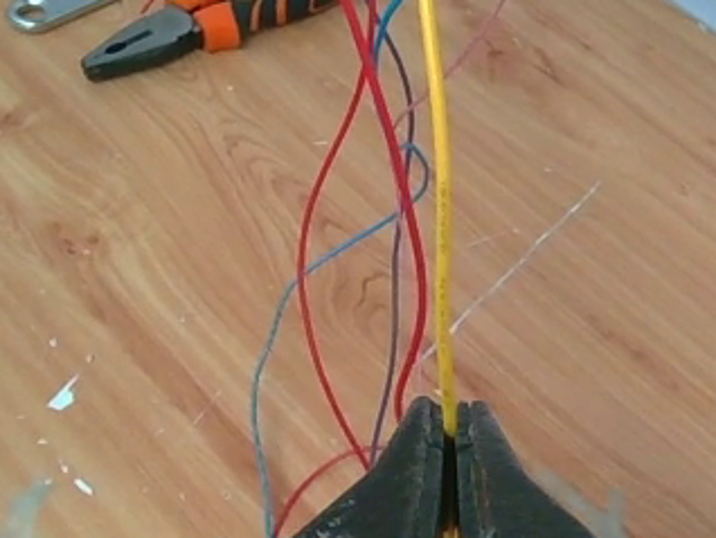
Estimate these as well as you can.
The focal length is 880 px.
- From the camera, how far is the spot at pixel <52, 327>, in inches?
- Around 15.6 in.
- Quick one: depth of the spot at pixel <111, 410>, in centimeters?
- Approximately 37.2 cm.
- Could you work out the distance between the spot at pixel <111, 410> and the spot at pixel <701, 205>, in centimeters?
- Approximately 32.8 cm.
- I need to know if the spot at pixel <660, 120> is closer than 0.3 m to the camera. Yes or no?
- no
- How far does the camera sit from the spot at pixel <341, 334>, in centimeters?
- Roughly 40.5 cm from the viewpoint.
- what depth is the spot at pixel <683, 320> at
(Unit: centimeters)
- About 42.7 cm from the camera.
